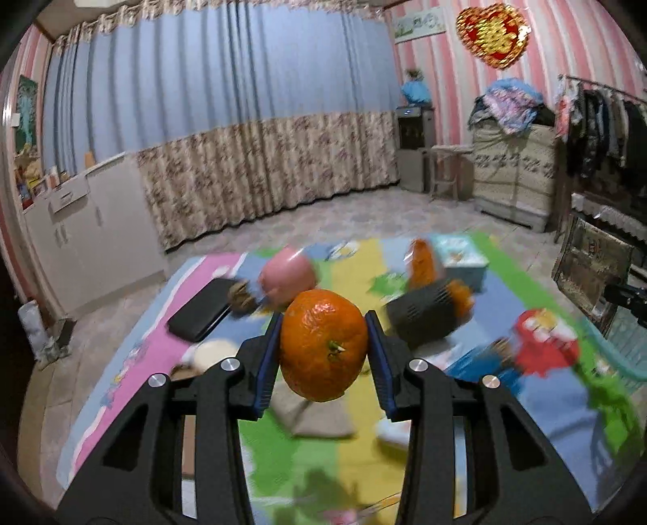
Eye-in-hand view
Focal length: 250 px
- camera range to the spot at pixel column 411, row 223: 1.87 metres
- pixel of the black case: column 200, row 309
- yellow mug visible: false
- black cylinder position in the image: column 425, row 318
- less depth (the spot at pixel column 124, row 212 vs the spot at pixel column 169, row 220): the spot at pixel column 124, row 212
